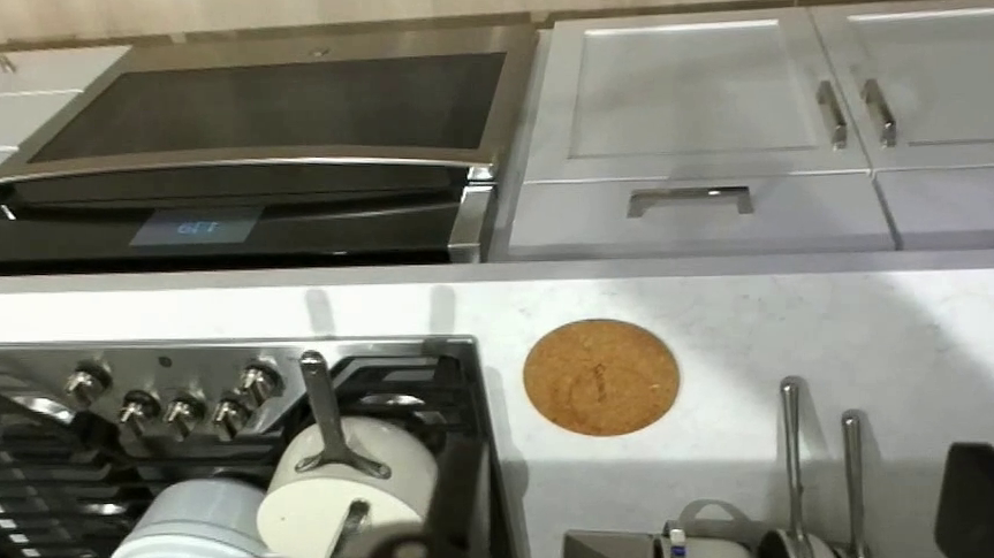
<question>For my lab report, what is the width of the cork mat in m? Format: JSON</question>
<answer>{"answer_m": 0.182}</answer>
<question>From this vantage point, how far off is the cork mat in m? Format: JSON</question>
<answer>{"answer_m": 0.980}</answer>
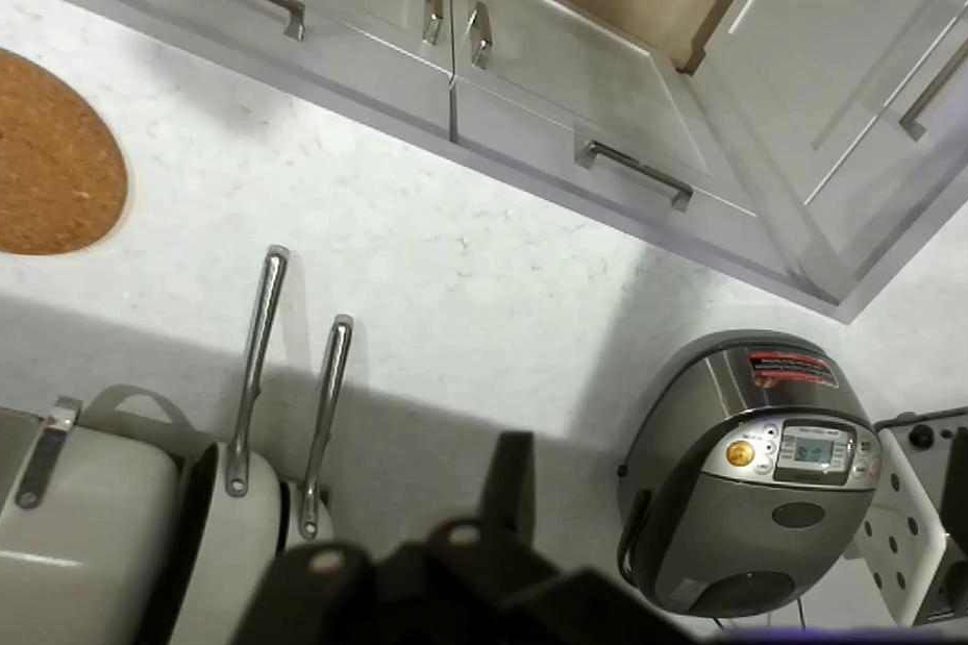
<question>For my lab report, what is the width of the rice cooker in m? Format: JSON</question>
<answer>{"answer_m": 0.259}</answer>
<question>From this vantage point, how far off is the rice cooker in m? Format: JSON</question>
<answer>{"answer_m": 0.780}</answer>
